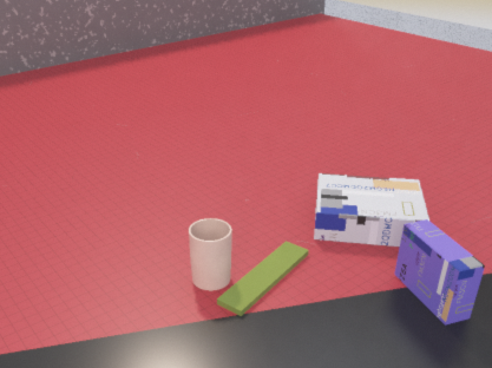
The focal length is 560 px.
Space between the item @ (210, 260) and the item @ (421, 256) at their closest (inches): 5
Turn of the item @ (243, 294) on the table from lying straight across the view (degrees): 55
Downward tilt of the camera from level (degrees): 28
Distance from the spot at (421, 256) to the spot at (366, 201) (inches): 4
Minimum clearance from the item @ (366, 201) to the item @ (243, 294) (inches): 1
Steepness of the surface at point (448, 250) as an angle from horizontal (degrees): 1
